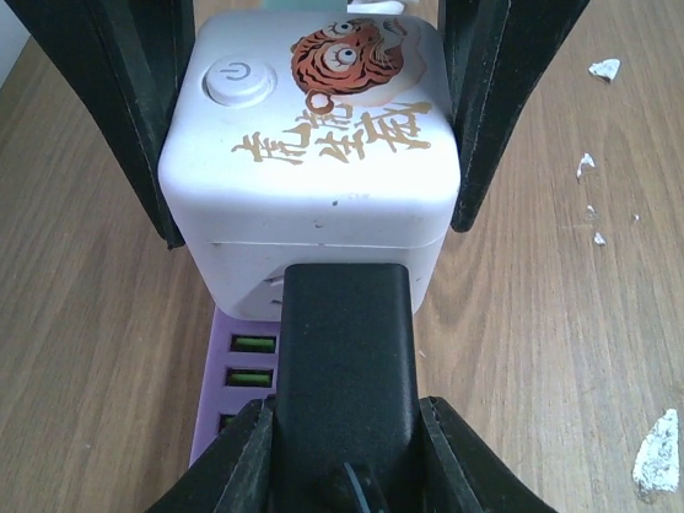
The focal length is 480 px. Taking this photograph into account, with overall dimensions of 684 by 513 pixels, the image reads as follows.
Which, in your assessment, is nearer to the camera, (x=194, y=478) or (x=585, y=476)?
(x=194, y=478)

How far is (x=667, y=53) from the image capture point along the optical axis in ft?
0.778

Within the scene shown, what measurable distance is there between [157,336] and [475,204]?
0.385ft

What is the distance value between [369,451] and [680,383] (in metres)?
0.137

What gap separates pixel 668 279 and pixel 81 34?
0.652 feet

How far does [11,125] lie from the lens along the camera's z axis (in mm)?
209

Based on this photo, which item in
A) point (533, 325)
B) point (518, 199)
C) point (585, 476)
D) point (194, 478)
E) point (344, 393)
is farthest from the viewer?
point (518, 199)

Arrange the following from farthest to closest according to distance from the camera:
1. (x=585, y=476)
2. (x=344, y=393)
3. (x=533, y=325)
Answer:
(x=533, y=325)
(x=585, y=476)
(x=344, y=393)

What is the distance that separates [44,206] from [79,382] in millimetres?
76

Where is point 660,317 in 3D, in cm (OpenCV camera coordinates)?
(11.5, 2.2, 17.2)

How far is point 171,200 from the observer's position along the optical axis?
90 millimetres

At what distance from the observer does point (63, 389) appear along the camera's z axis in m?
0.157

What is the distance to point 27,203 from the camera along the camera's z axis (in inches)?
7.51

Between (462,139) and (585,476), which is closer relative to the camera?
(462,139)

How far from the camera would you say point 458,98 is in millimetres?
92

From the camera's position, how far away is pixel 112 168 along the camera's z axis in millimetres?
199

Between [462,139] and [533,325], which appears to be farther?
[533,325]

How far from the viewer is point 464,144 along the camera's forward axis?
0.093 m

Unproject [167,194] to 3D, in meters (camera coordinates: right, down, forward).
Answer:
(-0.032, -0.012, 0.090)

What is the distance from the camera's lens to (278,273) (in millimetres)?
105

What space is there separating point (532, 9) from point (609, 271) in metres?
0.135

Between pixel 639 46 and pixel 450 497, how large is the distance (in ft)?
0.852

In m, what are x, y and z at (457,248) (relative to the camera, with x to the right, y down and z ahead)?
(0.044, -0.003, 0.184)
